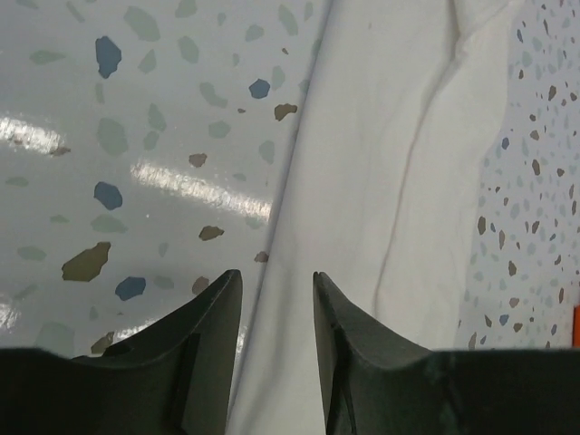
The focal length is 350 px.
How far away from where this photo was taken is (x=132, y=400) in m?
0.05

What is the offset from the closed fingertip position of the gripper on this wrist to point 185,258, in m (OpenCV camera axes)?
(-0.057, -0.002, 0.059)

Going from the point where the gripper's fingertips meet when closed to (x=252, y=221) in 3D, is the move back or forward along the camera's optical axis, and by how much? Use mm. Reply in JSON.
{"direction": "forward", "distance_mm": 80}

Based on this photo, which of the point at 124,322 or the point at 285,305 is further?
the point at 285,305

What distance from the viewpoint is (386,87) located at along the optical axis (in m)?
0.29

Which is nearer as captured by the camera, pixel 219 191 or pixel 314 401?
pixel 219 191

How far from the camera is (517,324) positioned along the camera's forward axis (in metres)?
0.40

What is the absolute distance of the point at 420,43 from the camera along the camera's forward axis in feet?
1.01

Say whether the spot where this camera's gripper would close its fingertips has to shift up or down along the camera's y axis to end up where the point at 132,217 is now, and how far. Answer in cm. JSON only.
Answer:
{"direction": "up", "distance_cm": 2.6}

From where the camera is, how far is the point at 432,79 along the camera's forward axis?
318 mm

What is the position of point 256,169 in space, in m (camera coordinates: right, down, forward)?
(-0.025, -0.033, 0.230)

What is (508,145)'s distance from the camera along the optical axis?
38.4 centimetres

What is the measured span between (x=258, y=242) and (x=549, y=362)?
0.20 meters

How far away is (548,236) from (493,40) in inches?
9.84

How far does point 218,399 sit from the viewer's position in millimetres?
100

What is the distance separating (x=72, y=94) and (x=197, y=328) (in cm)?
15.6

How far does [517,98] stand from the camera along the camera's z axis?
393 millimetres

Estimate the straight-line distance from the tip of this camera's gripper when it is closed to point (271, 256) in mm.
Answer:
88

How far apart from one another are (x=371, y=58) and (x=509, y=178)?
0.22 metres

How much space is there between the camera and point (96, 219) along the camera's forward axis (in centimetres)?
18.3

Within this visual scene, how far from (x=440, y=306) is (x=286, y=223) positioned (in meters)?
0.18

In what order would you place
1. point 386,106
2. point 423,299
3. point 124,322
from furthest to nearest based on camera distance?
point 423,299, point 386,106, point 124,322

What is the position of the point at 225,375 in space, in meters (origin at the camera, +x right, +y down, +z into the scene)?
(-0.022, 0.049, 0.110)

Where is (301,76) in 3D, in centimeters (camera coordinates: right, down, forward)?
(0.4, -10.1, 24.6)

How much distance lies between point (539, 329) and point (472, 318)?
141 millimetres

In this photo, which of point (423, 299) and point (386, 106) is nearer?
point (386, 106)

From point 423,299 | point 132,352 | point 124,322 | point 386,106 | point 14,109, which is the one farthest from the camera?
point 423,299
